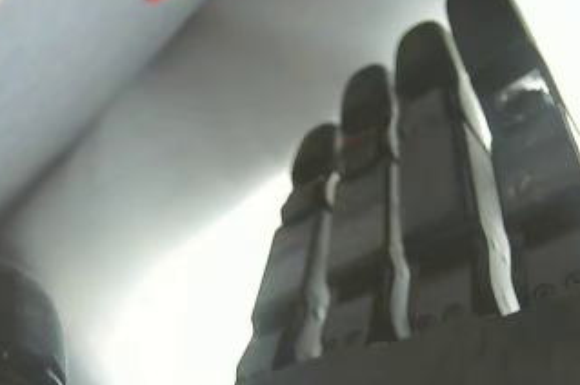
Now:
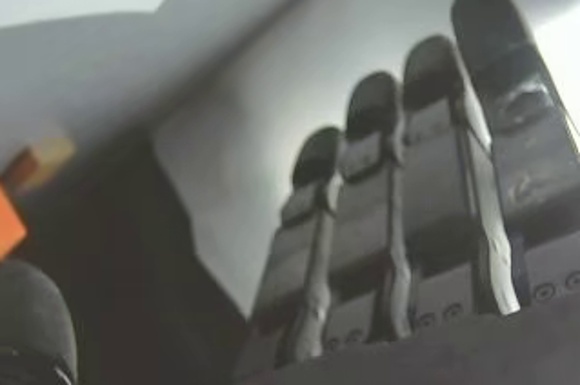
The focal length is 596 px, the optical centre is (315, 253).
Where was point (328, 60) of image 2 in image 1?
[93, 220]
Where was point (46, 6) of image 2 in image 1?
out of view
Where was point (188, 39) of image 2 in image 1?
out of view
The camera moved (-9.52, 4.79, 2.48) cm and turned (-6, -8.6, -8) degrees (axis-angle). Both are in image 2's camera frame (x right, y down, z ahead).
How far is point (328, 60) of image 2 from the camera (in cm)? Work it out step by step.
Same point in image 1: (93, 220)
Lens distortion: small
Without the rotation = (93, 220) rotated by (6, 8.6, 8) degrees = (198, 136)
Parallax in x = 198 - 328 = -130 px
Pixels from centre = 198 - 315 = -117 px
Depth = (focal length * move right - pixels from centre * move ahead) / parallax = (596 * (-9.52) - (-117) * 2.48) / (-130) = (-5673.92 - (-290.16)) / (-130) = -5383.76 / (-130) = 41.4 cm
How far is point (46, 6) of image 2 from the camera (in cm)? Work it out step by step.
Same point in image 1: out of view, so can't triangulate
Estimated depth ~ 22.9 cm
